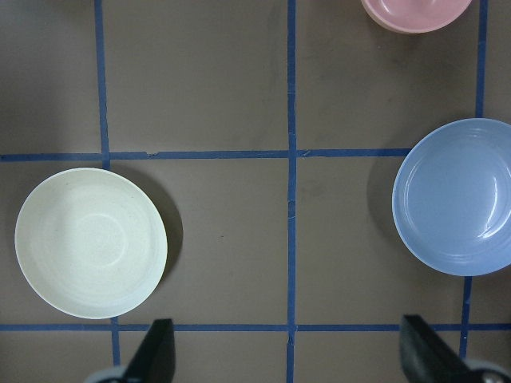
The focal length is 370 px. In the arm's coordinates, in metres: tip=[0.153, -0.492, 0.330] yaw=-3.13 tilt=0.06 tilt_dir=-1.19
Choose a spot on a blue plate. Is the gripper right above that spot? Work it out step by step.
Blue plate: pixel (451, 193)
Spot straight below the gripper: (272, 220)
Error right in the image: about 0.232 m
Error up in the image: about 0.032 m
Image right, in the arm's axes = (cos(yaw), sin(yaw)) = (cos(-3.13), sin(-3.13)) = (-1.000, -0.012)
Image up, in the arm's axes = (-sin(yaw), cos(yaw)) = (0.012, -1.000)
Move = error right * image right + error up * image up = 0.232 * (-1.000, -0.012) + 0.032 * (0.012, -1.000) = (-0.232, -0.035) m
New position = tip + move = (0.153, -0.492) + (-0.232, -0.035) = (-0.079, -0.527) m
Distance to move = sqrt((-0.232)^2 + (-0.035)^2) = 0.235 m
Lined up (within 0.02 m)? 0.235 >= 0.02, so no
